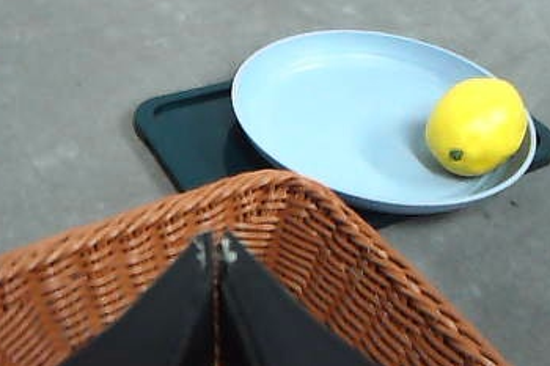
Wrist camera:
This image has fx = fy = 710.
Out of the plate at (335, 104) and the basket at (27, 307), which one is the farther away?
plate
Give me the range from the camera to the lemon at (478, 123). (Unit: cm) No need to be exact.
45
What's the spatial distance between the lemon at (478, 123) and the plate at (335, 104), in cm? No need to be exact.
11
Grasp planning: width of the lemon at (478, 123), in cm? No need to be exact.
7
